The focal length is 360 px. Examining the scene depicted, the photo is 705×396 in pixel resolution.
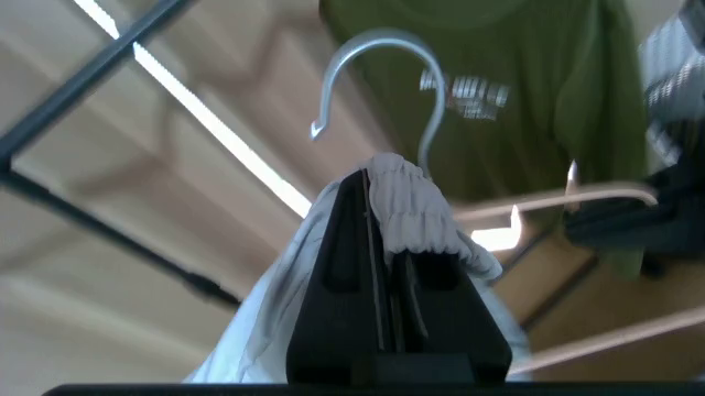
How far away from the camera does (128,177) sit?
0.54 meters

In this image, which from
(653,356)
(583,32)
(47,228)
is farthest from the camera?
(653,356)

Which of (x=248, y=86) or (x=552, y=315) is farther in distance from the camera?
(x=552, y=315)

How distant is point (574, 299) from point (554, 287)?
60 mm

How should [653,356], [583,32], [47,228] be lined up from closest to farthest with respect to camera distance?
[583,32] → [47,228] → [653,356]

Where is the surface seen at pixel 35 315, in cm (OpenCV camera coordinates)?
(-50.6, 18.8, 56.6)

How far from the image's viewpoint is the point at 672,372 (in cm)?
83.9

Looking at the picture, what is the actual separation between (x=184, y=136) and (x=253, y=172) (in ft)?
0.42

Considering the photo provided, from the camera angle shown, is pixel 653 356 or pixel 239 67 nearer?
pixel 239 67

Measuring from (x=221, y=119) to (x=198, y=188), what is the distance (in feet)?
0.41

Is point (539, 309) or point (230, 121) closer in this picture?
point (230, 121)

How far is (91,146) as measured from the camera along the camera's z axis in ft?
1.61

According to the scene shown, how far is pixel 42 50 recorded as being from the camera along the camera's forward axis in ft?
1.33

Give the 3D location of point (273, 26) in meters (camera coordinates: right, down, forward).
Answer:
(-0.111, -0.251, 0.516)

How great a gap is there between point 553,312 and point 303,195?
2.742 ft

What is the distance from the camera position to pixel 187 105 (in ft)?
1.70

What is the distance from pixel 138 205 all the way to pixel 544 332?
42.33 inches

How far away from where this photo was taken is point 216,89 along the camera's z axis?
20.75 inches

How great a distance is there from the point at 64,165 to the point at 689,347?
4.375ft

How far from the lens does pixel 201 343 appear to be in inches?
29.55

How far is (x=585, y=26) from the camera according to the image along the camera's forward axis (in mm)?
309

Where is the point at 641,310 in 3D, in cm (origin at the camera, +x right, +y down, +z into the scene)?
(77.8, 29.8, 93.4)

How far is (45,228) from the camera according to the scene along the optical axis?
0.51 meters
